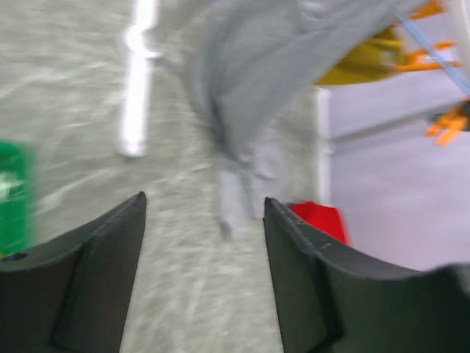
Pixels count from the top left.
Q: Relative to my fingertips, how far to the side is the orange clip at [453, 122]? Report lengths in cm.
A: right by 26.4 cm
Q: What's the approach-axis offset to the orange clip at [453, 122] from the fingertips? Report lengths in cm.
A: 17.3 cm
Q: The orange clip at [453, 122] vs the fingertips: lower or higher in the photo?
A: higher
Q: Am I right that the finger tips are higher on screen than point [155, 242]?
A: yes
